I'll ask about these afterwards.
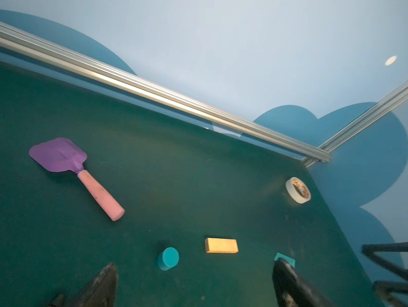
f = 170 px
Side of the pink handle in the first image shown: left.
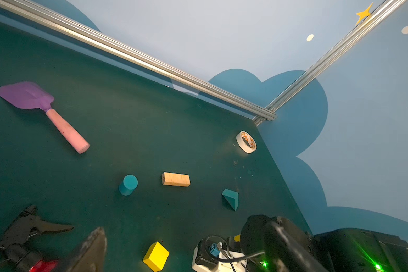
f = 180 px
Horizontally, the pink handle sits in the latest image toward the left.
